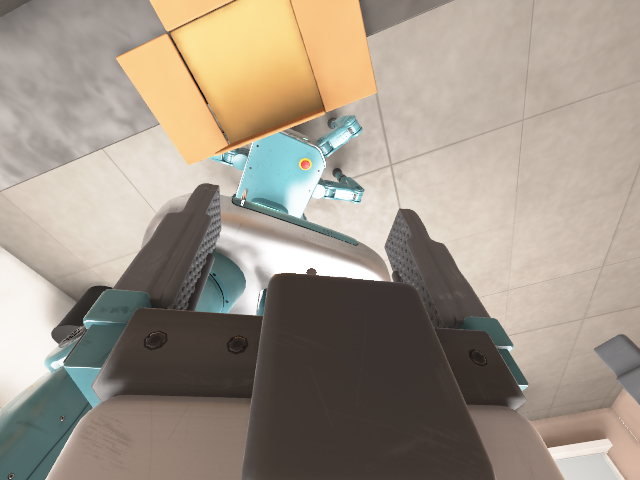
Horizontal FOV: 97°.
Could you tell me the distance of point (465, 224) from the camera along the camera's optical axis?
5.274 feet

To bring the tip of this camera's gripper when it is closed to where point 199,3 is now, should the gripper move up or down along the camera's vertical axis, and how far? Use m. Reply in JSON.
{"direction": "up", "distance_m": 0.239}

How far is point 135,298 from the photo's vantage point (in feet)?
0.263

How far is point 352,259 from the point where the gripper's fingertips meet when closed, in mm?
379

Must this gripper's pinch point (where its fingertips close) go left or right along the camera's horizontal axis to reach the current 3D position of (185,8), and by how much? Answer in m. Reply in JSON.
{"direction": "left", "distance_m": 0.138}

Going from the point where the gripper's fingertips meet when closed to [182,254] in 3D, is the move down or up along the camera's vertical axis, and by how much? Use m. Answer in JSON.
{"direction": "down", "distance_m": 0.017}

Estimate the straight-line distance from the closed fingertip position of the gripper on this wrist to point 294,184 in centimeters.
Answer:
98.3

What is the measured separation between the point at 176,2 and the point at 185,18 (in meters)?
0.014

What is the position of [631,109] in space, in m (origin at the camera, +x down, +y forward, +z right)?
(-0.582, 1.265, 1.390)

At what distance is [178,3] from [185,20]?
15mm

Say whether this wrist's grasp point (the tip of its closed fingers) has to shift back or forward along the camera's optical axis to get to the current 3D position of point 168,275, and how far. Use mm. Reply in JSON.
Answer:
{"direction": "back", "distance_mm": 66}

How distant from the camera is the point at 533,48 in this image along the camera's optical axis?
1105 mm

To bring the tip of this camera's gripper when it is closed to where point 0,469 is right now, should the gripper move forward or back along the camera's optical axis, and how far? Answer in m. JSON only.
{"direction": "forward", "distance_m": 0.050}

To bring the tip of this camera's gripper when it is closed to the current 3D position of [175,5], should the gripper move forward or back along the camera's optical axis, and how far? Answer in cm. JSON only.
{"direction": "forward", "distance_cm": 14.3}

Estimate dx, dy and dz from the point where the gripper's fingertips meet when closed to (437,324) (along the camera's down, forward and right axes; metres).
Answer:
(0.044, -0.051, 0.050)

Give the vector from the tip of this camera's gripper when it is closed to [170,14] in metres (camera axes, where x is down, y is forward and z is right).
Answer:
(-0.231, 0.148, -0.155)

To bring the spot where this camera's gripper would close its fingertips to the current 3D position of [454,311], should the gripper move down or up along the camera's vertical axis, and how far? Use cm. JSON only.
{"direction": "down", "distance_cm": 3.7}

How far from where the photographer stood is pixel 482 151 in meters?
1.350

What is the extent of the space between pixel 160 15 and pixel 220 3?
0.067 meters

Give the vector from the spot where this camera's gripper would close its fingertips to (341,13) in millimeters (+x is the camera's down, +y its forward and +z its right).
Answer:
(-237, 154, 30)
